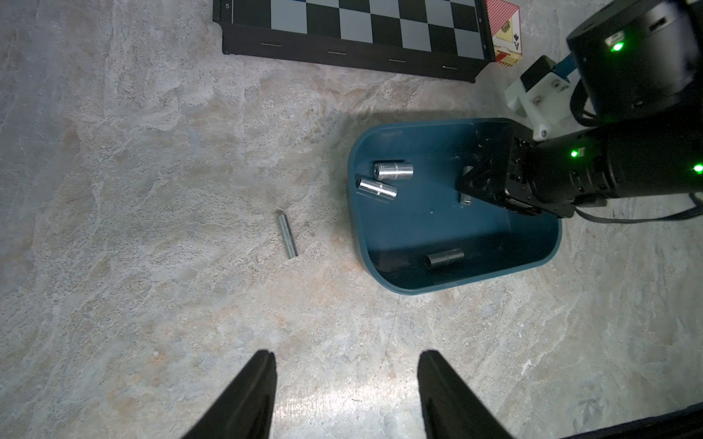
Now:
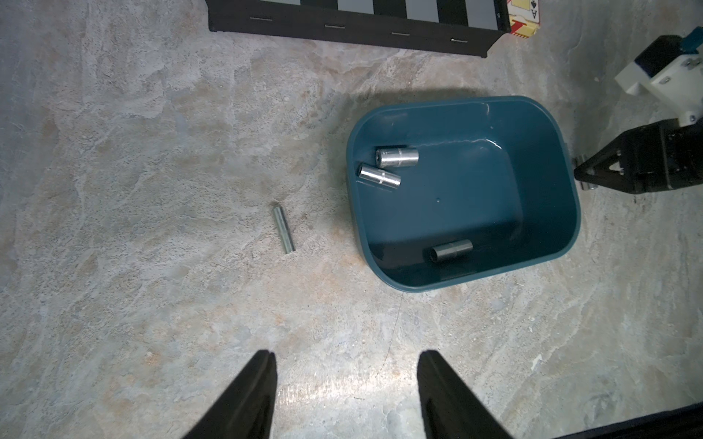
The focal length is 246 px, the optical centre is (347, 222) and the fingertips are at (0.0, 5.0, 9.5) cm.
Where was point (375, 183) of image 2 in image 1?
[373, 194]
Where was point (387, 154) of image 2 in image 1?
[385, 167]
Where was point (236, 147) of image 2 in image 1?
[244, 159]
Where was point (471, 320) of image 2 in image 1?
[463, 325]
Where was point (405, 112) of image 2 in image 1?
[400, 130]
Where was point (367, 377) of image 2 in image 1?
[364, 379]
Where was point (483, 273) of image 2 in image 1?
[474, 277]
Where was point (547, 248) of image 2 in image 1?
[532, 257]
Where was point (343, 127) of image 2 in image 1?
[344, 143]
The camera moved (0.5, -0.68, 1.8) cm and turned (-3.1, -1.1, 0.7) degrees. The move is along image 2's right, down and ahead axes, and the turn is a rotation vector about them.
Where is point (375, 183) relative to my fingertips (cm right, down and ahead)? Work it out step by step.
In image 1: (373, 194)
Lens distortion: small
Without the rotation = (373, 194) rotated by (3.1, 1.1, -0.7) degrees = (378, 180)
Parallax in x = 378 - 375 = 3 px, too small to triangulate
Estimated depth ≈ 28.6 cm
Right of the camera ≈ 3.3 cm
Down from the camera ≈ -4.2 cm
From the fingertips = (right, down, depth) - fingertips = (3.3, -4.2, 28.6) - (0.0, 5.0, 9.5) = (3.3, -9.2, 19.1) cm
If I closed now, would that point be between the fingertips? no
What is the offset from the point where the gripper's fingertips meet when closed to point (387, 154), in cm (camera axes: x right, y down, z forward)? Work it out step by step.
In image 1: (385, 167)
Lens distortion: small
Without the rotation = (385, 167) rotated by (3.1, 1.1, -0.7) degrees = (390, 152)
Parallax in x = 390 - 387 = 3 px, too small to triangulate
Estimated depth ≈ 27.6 cm
Right of the camera ≈ 4.5 cm
Down from the camera ≈ -7.2 cm
From the fingertips = (right, down, depth) - fingertips = (4.5, -7.2, 27.6) - (0.0, 5.0, 9.5) = (4.5, -12.2, 18.1) cm
If I closed now, would that point be between the fingertips? no
